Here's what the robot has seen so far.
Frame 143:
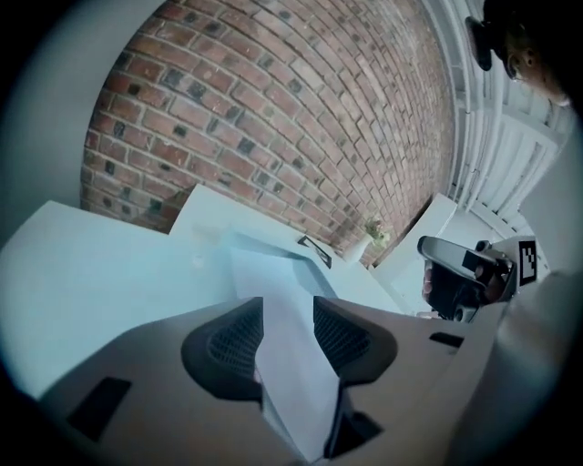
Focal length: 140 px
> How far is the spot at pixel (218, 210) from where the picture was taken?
0.343 meters
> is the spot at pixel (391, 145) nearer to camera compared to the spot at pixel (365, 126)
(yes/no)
no
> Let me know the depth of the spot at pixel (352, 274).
0.720 meters
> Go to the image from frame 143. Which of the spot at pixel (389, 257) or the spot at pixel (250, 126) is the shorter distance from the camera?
the spot at pixel (250, 126)
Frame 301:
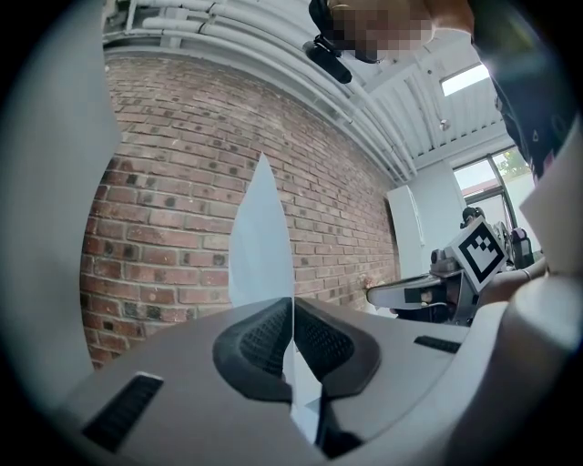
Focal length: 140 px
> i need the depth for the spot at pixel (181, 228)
0.382 meters
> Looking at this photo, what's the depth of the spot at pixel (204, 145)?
0.471 meters
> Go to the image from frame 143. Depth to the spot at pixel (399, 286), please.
1.323 meters
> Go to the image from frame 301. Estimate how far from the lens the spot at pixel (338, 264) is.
0.780 meters
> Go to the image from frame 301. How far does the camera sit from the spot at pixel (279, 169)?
0.672 meters
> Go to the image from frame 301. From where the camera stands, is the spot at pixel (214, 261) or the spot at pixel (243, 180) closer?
the spot at pixel (214, 261)
